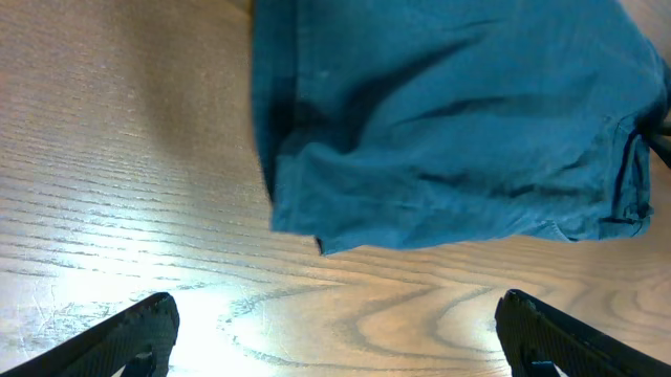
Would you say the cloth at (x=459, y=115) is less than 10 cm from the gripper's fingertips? no
